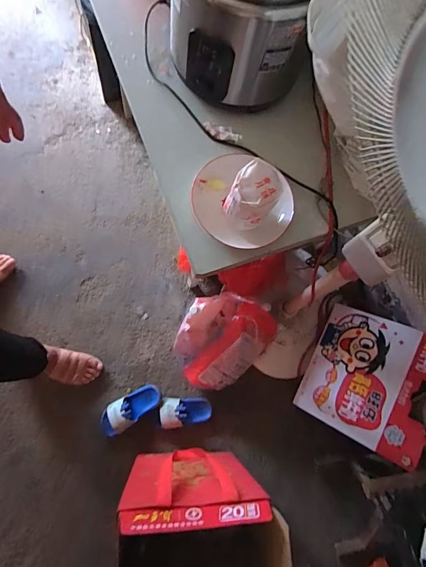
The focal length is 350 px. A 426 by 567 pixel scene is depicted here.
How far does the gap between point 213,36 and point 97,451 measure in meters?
1.071

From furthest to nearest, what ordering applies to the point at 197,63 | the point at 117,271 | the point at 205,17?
1. the point at 117,271
2. the point at 197,63
3. the point at 205,17

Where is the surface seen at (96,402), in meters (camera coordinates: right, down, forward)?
(-0.352, 0.360, 1.053)

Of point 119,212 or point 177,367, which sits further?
point 119,212

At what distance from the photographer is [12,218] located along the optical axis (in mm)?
1166

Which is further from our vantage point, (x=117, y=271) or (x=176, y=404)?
(x=117, y=271)

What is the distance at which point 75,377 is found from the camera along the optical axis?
3.378ft

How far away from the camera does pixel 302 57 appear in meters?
0.653

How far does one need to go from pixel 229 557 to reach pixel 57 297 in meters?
0.834

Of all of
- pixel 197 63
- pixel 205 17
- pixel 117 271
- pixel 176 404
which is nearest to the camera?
pixel 205 17

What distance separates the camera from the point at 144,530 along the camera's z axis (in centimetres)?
57.6

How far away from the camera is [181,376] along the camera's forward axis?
1.089 metres

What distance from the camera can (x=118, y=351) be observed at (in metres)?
1.083

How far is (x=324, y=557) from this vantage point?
101.0 cm

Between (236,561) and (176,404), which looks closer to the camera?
(236,561)

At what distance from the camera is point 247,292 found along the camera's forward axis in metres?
1.035

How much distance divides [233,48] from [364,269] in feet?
1.487

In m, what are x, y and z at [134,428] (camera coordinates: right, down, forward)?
(-0.241, 0.446, 1.072)

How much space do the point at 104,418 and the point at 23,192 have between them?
0.800 m

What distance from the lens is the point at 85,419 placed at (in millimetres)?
1042

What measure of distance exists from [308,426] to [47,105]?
1430 mm

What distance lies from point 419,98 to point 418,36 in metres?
0.034

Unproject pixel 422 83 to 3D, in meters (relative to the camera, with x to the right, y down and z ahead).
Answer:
(0.127, -0.122, 0.212)
